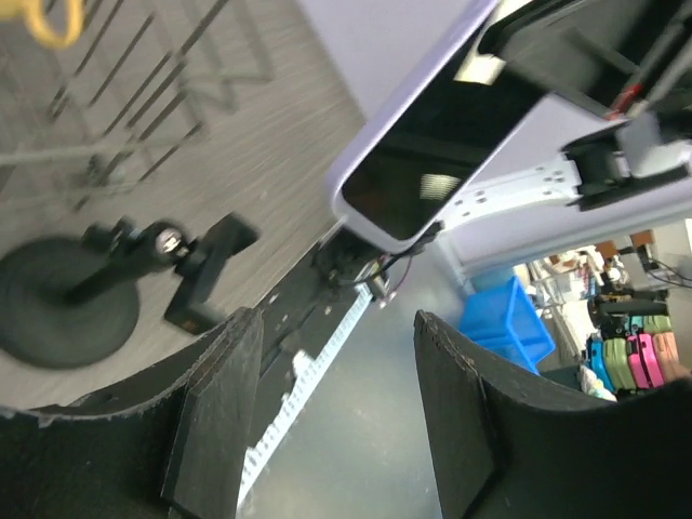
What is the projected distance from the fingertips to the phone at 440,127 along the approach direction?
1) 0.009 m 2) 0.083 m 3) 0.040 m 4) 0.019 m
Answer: 2)
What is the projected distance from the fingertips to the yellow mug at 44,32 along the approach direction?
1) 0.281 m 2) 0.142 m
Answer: 1)
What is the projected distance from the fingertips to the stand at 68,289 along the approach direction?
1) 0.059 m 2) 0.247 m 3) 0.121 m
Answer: 3)
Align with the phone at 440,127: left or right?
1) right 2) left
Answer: 1)
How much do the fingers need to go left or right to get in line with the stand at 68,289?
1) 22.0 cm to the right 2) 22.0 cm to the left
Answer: 2)
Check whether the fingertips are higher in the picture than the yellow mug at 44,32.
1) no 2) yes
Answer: 1)
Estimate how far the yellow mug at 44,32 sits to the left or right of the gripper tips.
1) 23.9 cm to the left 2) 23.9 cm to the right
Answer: 1)
